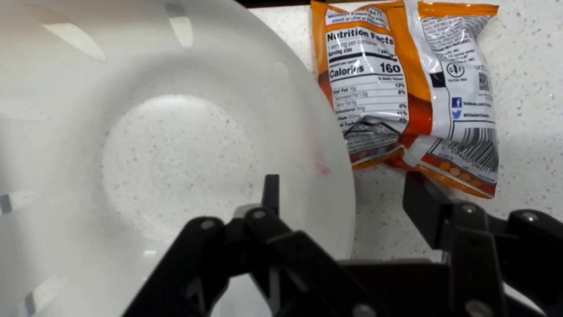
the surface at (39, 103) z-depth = 18.1 cm
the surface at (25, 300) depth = 18.4 cm
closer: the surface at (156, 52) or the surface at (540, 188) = the surface at (156, 52)
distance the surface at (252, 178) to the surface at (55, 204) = 12.7 cm
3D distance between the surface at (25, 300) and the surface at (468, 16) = 30.4 cm
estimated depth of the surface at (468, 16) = 19.0 cm
